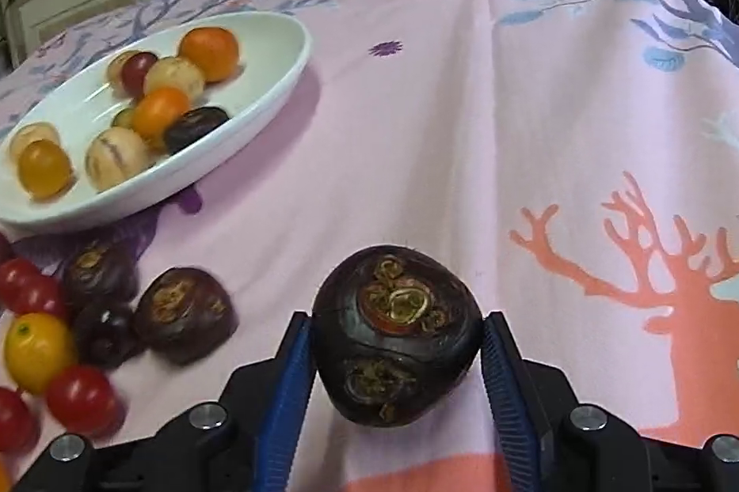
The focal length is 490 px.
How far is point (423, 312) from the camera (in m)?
0.108
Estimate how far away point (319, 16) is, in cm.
42.8
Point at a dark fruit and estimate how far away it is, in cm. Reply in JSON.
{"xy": [394, 338], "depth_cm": 10.3}
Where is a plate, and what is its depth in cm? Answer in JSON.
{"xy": [276, 46], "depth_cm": 34.0}
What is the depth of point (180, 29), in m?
0.387
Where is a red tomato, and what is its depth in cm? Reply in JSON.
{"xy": [81, 399], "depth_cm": 14.0}
